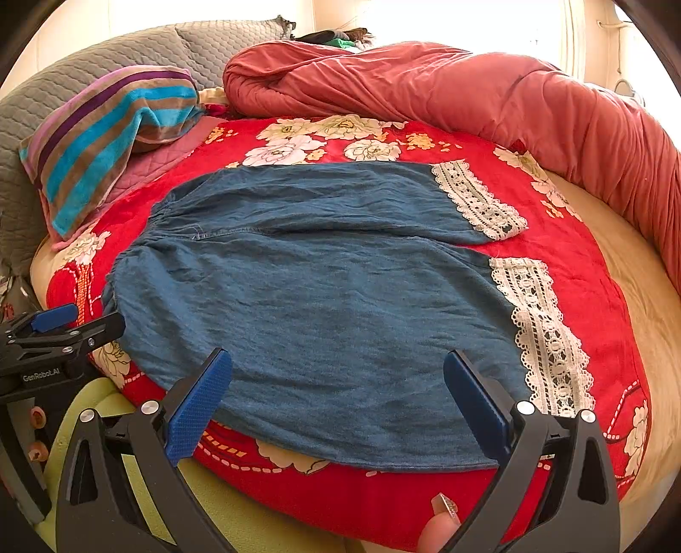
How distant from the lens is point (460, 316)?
0.192 metres

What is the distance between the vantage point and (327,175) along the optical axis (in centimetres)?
36.7

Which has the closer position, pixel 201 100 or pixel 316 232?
pixel 316 232

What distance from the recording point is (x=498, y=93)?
41.8 centimetres

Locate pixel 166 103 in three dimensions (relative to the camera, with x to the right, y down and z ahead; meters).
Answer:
(-0.468, -0.484, 0.472)

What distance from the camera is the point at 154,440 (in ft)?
0.156

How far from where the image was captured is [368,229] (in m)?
0.264

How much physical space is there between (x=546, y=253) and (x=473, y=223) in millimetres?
103

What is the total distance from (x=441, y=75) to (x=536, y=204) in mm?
416

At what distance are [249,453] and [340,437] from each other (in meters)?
0.068

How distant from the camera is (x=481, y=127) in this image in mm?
462

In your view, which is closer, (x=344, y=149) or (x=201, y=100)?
(x=344, y=149)

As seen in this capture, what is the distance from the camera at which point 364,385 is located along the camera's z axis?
157 millimetres

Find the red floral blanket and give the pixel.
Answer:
(566, 264)

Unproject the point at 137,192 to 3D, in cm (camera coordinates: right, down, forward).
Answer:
(-42.9, -18.8, 41.2)

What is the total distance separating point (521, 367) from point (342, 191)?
291 millimetres

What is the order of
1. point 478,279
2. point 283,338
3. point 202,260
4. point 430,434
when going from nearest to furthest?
point 430,434, point 283,338, point 478,279, point 202,260

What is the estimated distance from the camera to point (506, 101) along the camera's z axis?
1.371 feet
